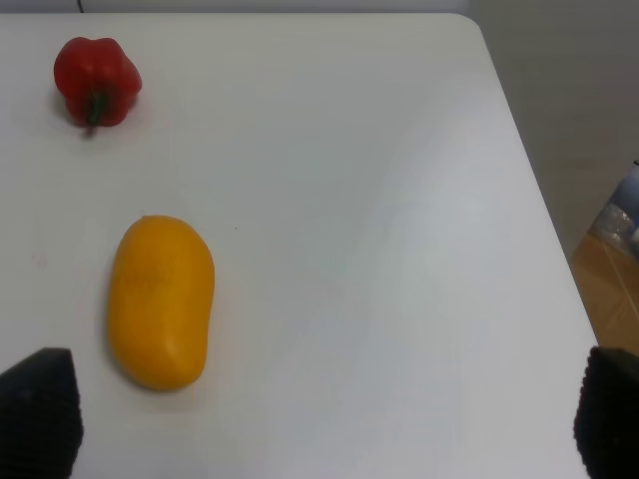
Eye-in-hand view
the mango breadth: 0.065 metres.
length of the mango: 0.114 metres.
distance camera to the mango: 0.364 metres.
